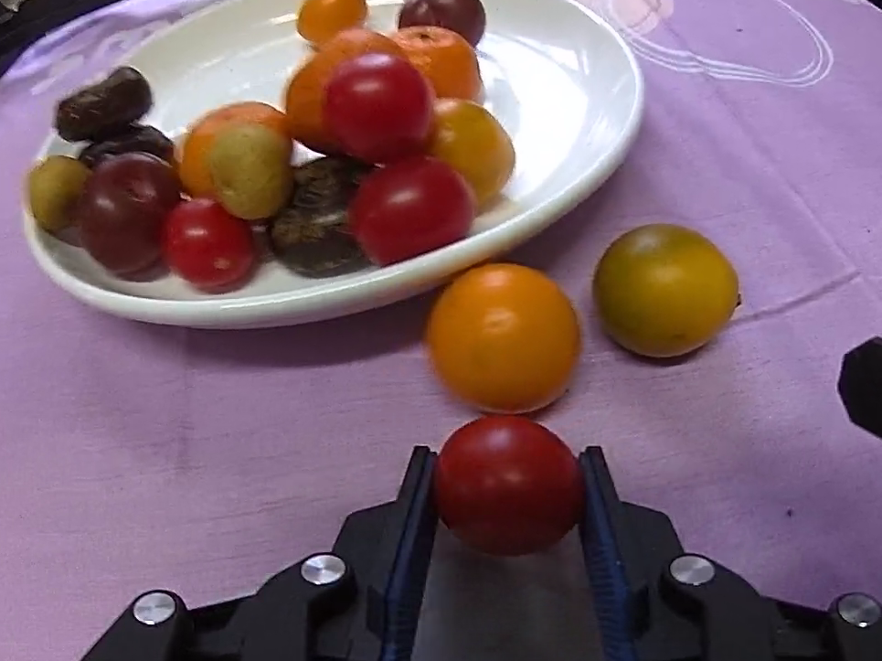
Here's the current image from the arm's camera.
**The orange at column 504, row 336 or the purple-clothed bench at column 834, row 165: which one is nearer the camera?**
The closer one is the orange.

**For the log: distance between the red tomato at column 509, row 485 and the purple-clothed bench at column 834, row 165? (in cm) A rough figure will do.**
It's about 21 centimeters.

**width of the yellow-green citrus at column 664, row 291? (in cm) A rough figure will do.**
Something like 4 centimeters.

